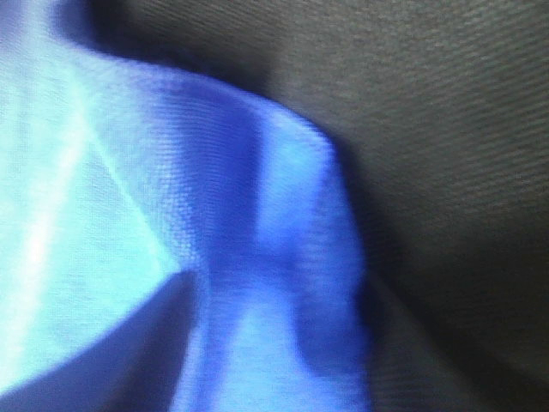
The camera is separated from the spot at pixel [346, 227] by five inches.
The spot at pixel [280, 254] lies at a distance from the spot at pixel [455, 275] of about two inches.
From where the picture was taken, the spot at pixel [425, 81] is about four inches away.
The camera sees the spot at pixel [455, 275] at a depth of four inches.
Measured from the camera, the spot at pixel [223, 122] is five inches away.
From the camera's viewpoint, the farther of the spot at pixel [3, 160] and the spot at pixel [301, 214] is the spot at pixel [3, 160].
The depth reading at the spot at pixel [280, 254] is five inches.
